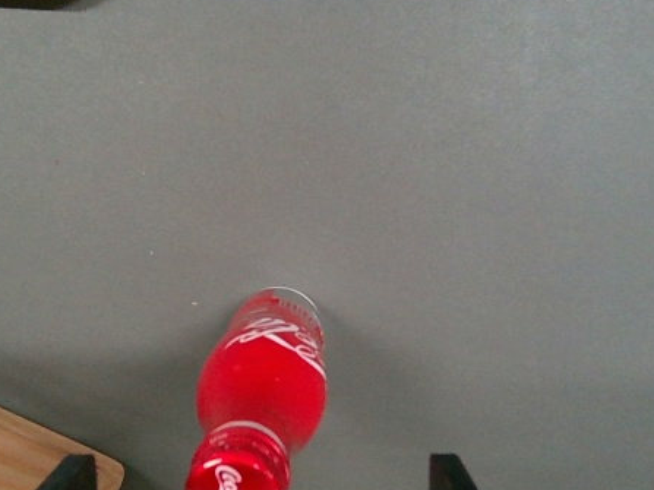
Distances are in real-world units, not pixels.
The vector from pixel (x=272, y=173) to pixel (x=160, y=362) has a length of 0.131 metres.
Relative to the camera, pixel (x=161, y=3) sits at a depth of 0.311 metres.
Taking depth into account, pixel (x=161, y=3) and pixel (x=566, y=411) are 0.335 metres apart.
The distance from pixel (x=423, y=452) to pixel (x=446, y=310) is 0.090 metres.
From where the picture was taken, pixel (x=566, y=411) is about 0.346 metres away.
